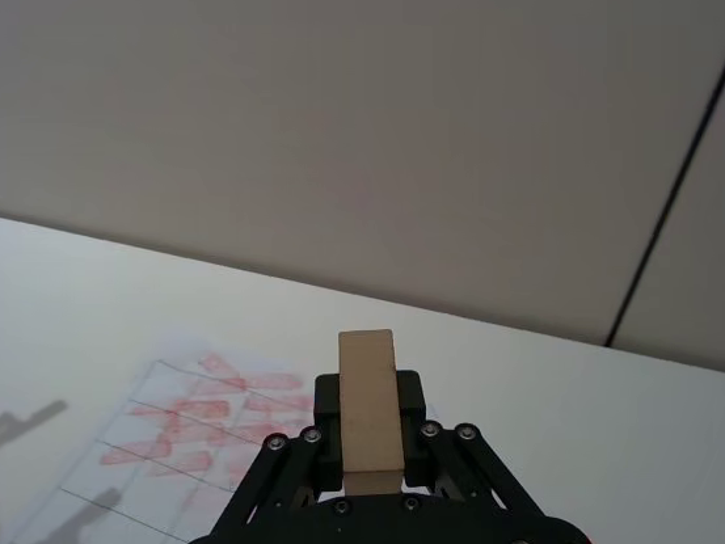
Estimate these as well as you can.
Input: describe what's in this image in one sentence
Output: A black gripper holds a tan rectangular block over a white table, with a sheet of paper with dark lines and red marks to the left and a plain greyish wall or panel behind.
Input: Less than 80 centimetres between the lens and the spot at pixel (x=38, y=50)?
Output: yep
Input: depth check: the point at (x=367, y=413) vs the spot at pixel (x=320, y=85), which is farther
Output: the spot at pixel (x=320, y=85)
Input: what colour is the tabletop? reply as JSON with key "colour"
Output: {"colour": "white"}
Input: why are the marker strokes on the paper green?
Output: They're not green, they're red/pink.
